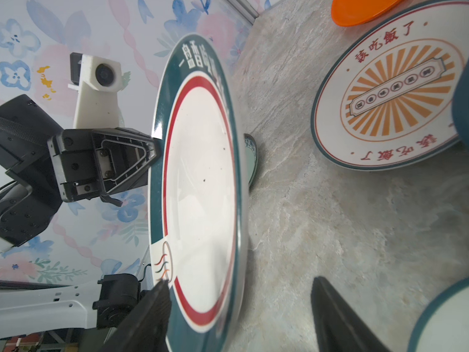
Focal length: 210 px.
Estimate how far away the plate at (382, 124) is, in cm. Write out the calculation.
Physical size ≈ 18.7 cm
Edge pixels: (373, 169), (416, 5)
Size in the image = √((416 - 373)² + (169 - 5)²) = 170 px
Depth = focal length × physical size / size in the image = 210 × 18.7 / 170 = 23.1 cm
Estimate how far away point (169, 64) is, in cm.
15.1
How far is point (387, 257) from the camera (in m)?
0.19
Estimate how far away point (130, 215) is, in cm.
69.4
